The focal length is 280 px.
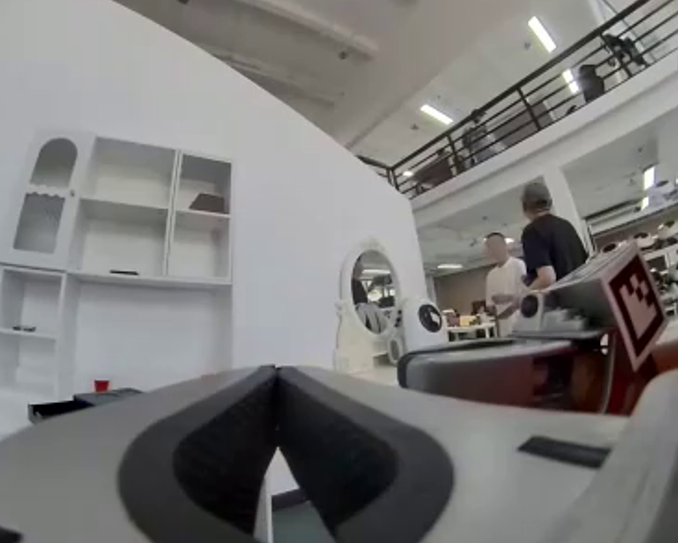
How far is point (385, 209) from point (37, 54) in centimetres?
276.2

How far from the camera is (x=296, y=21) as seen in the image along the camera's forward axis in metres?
3.657

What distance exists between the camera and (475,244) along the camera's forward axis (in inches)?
248.60

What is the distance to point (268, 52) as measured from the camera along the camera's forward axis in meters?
4.134

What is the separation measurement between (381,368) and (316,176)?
141.5 cm

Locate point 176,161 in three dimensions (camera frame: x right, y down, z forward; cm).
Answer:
(-72.2, -50.5, 105.7)

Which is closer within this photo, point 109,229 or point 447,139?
point 109,229

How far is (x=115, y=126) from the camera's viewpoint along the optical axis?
1049 mm

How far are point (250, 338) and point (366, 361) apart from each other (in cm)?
85.7

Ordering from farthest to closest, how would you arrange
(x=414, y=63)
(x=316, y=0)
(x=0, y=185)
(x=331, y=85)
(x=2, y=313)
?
(x=331, y=85), (x=414, y=63), (x=316, y=0), (x=0, y=185), (x=2, y=313)

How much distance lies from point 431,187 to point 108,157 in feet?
15.692

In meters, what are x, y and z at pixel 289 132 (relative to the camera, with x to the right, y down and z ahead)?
(-0.316, -0.997, 1.827)

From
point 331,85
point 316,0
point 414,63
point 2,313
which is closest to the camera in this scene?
point 2,313

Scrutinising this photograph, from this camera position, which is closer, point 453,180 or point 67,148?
point 67,148

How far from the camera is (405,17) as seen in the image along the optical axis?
13.736 ft

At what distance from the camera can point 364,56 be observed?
4.791 metres

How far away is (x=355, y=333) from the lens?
6.024 ft

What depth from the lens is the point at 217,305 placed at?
125.9 cm

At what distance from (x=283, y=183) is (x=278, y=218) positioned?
0.846 ft

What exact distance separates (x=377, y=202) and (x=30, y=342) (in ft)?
7.868

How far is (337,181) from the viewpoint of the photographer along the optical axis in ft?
6.622

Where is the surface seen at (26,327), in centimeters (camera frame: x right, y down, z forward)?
(-116.8, 27.5, 64.7)

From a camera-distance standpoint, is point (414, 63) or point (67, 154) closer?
point (67, 154)
